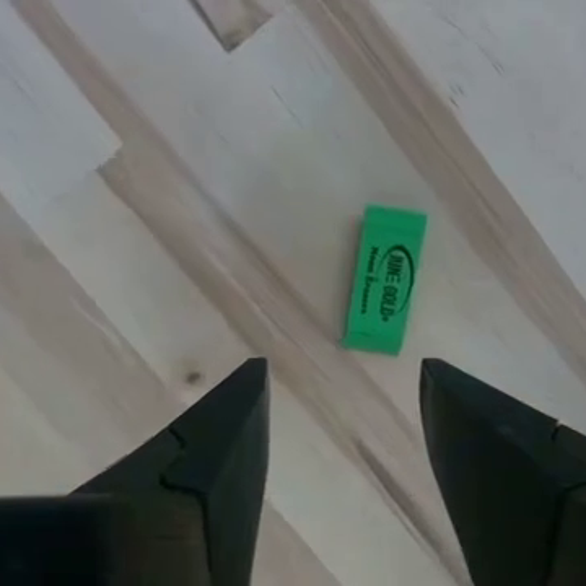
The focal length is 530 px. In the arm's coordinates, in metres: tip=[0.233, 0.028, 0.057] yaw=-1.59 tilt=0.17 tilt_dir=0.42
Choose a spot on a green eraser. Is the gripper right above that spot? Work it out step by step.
Green eraser: pixel (383, 279)
Where the gripper would land: (356, 307)
Offset right in the picture ≈ 0.009 m
Offset up in the picture ≈ 0.010 m
Picture right, in the arm's axes = (cos(yaw), sin(yaw)) = (cos(-1.59), sin(-1.59)) = (-0.019, -1.000)
Picture up, in the arm's axes = (-sin(yaw), cos(yaw)) = (1.000, -0.019)
Move = offset right × picture right + offset up × picture up = 0.009 × (-0.019, -1.000) + 0.010 × (1.000, -0.019) = (0.010, -0.009) m
Goal = tip + move = (0.233, 0.028) + (0.010, -0.009) = (0.243, 0.019) m
Distance to move = √(0.010² + (-0.009)²) = 0.013 m
Lined up (within 0.02 m)? 0.013 < 0.02, so yes
